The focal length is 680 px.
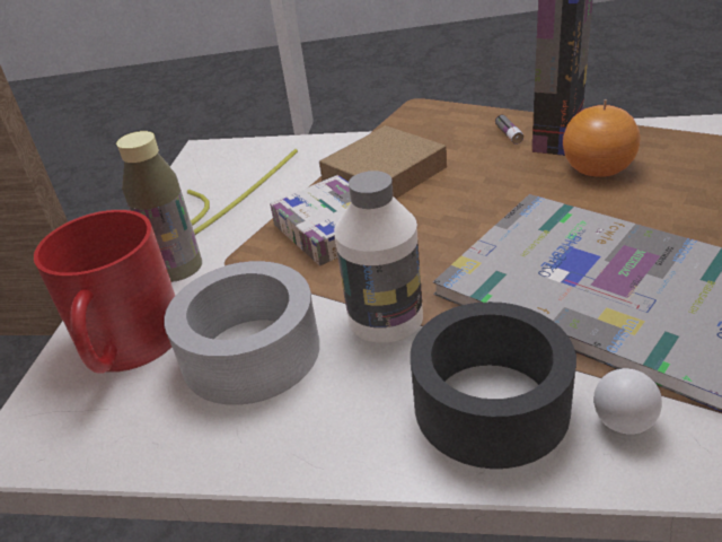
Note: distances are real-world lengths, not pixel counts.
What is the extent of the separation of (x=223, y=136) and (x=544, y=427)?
2534 millimetres

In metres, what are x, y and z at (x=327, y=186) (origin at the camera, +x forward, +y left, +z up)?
(0.669, 0.033, 0.082)

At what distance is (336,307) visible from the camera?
0.562m

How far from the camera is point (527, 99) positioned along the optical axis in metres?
2.729

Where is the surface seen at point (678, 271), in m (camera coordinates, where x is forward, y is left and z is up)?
(0.529, -0.245, 0.000)

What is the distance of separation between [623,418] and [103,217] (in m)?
0.405

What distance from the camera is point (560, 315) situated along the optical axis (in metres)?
0.503

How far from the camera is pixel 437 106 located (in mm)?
856

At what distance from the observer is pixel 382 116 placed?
274.9 centimetres

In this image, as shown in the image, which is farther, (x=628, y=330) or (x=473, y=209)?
(x=473, y=209)

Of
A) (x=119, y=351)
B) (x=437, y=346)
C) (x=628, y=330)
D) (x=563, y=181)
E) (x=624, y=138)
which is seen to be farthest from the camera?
(x=563, y=181)

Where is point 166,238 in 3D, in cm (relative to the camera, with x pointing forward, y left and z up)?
(59.0, 16.8, 2.8)

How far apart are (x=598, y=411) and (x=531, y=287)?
0.437ft

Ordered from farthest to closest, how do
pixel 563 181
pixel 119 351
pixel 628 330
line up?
1. pixel 563 181
2. pixel 119 351
3. pixel 628 330

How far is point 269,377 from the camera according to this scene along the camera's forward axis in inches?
18.79

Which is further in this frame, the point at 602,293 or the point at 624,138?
the point at 624,138

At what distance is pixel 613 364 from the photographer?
0.475 metres

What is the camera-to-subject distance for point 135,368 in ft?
1.735

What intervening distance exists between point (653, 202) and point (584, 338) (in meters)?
0.218

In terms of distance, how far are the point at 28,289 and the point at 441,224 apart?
1445mm

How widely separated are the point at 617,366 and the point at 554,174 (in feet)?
0.901

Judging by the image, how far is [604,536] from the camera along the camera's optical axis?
403 millimetres

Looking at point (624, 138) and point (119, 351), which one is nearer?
point (119, 351)
